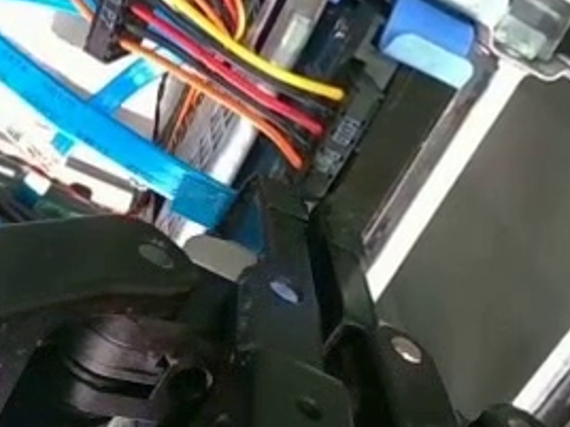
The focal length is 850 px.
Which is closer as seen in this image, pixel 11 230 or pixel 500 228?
pixel 11 230

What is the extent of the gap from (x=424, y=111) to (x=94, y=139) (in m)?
0.06

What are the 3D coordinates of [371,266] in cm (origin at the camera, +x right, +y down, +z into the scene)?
(1.8, 1.1, 18.0)

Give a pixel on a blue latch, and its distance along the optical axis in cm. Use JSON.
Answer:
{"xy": [430, 35], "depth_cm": 15.7}

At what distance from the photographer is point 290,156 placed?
0.17 m

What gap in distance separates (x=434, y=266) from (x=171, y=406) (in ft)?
0.64

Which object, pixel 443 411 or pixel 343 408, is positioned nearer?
pixel 343 408

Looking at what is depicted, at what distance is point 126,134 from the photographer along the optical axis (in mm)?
156

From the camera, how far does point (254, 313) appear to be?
10.8 cm

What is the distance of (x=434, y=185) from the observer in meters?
0.17

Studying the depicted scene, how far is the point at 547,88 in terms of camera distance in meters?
0.27

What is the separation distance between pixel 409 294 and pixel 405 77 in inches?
5.97

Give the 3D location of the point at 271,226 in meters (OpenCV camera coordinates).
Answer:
(-0.002, 0.002, 0.139)

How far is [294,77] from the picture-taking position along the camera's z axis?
15.9 centimetres

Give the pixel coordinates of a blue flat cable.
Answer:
(52, 79)

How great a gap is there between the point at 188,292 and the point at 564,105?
17.8 cm

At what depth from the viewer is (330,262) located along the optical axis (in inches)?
5.60

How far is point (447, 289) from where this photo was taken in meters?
0.28

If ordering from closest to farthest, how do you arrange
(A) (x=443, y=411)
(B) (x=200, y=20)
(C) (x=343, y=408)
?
(C) (x=343, y=408)
(A) (x=443, y=411)
(B) (x=200, y=20)
